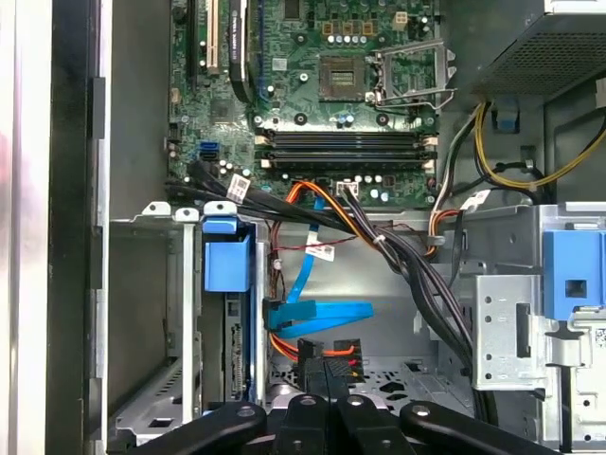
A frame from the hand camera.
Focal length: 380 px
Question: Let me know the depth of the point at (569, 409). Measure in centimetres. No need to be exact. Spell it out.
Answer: Twenty centimetres.

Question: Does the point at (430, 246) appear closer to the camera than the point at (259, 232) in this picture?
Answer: No.

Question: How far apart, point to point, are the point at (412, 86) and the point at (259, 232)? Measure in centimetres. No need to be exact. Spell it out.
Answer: Twenty-two centimetres.

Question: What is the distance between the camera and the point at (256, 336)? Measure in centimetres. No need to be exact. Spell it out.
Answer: Twenty-one centimetres.

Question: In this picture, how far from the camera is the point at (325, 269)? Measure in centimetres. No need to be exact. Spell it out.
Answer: Thirty-six centimetres.

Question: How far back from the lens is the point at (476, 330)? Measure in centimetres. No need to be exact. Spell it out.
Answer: Twenty centimetres.

